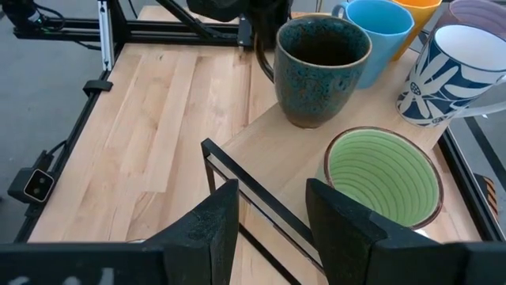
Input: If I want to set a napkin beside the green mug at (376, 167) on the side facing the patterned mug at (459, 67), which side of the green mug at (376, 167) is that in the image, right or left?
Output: right
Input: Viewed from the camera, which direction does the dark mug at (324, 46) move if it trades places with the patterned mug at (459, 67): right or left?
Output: right
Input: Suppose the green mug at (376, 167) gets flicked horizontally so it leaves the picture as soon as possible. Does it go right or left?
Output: right
